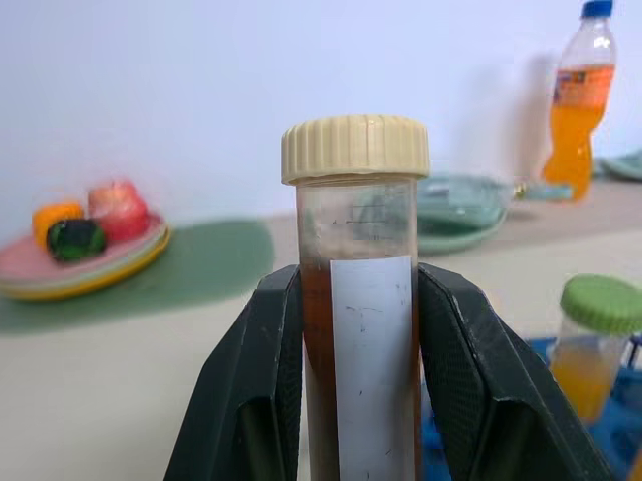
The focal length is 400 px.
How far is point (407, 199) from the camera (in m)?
0.087
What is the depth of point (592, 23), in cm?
47.1
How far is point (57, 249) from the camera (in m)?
0.437
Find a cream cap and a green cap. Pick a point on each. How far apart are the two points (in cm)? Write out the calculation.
Cream cap: pixel (348, 144), depth ≈ 7.9 cm
Green cap: pixel (603, 303), depth ≈ 17.5 cm
Difference in the image plane ≈ 12.8 cm
Depth difference = 17.5 - 7.9 = 9.6 cm
Total distance = sqrt(difference in the image plane^2 + depth difference^2) = sqrt(12.8^2 + 9.6^2) = 16.0 cm
